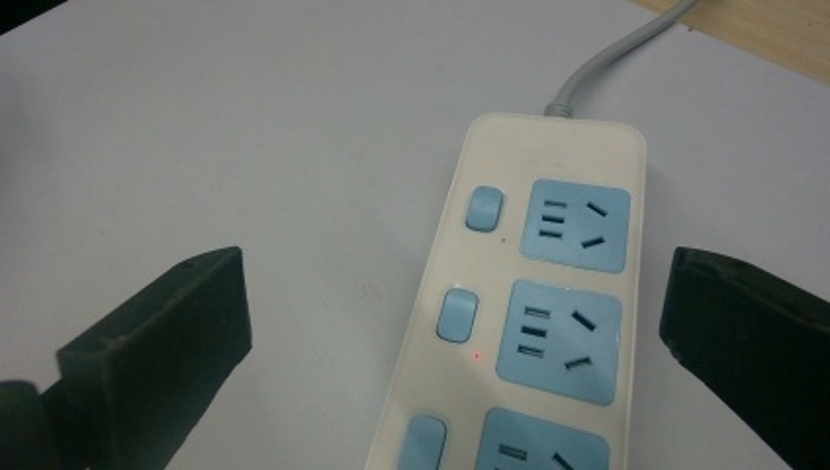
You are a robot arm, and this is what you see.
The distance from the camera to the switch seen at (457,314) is 0.141 m.
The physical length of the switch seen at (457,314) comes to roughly 0.018 m.
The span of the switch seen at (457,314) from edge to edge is 0.011 m.
